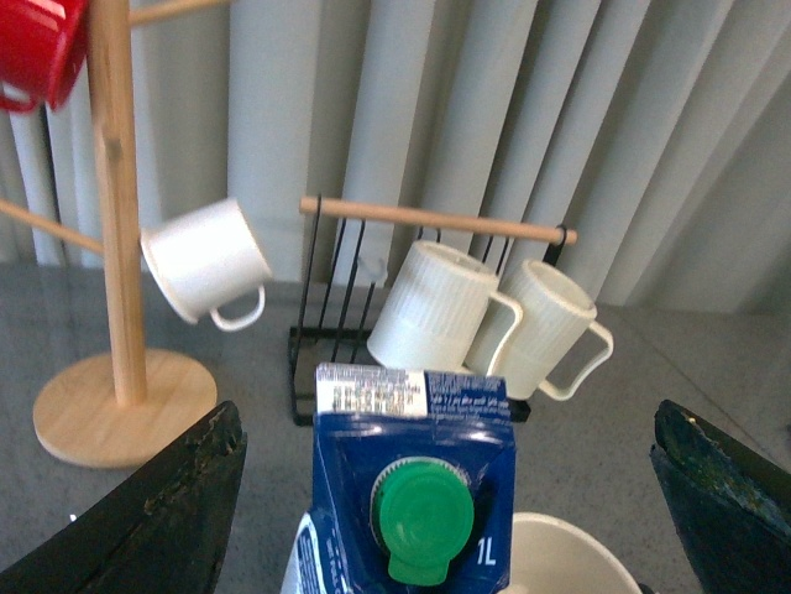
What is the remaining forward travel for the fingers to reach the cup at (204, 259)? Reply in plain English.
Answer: Moving straight along its axis, the tool tip reaches the level of the cup at (204, 259) after 21.6 cm.
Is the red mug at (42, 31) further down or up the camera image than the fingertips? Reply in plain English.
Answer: The red mug at (42, 31) is further up in the camera image.
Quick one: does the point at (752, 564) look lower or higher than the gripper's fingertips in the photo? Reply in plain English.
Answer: The point at (752, 564) is lower in the photo.
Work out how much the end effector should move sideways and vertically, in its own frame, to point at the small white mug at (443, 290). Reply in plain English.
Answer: Aligning the claw with the small white mug at (443, 290) in the gripper's frame takes 2.6 cm to the right and 10.4 cm down.
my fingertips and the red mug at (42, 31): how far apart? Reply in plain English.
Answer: The straight-line distance between the gripper tips and the red mug at (42, 31) is 25.9 cm.
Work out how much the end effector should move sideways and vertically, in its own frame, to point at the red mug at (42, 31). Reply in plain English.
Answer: The sideways and vertical offset from the gripper's axis to the red mug at (42, 31) is 17.2 cm to the left and 6.5 cm up.
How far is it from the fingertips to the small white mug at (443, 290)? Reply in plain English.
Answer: The gap from the gripper tips to the small white mug at (443, 290) is around 26.7 cm.
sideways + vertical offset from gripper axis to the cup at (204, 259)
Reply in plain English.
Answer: To line the gripper up with the cup at (204, 259) in its own frame, it should move 13.3 cm to the left and 6.6 cm down.
